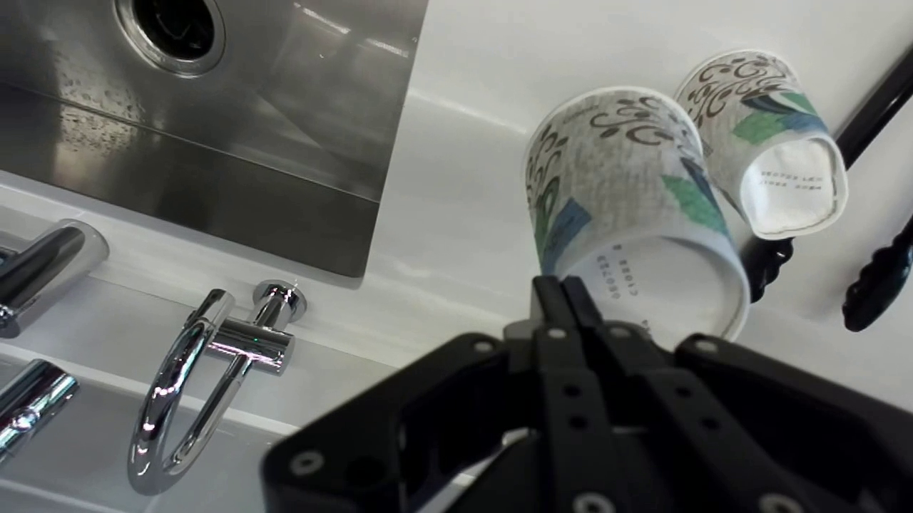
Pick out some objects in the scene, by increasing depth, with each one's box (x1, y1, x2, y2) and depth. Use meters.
1. patterned paper cup: [676, 50, 847, 239], 0.273 m
2. black tongs: [837, 50, 913, 331], 0.411 m
3. chrome faucet: [0, 219, 109, 338], 0.476 m
4. chrome faucet: [128, 280, 307, 495], 0.480 m
5. stainless steel sink: [0, 0, 427, 276], 0.622 m

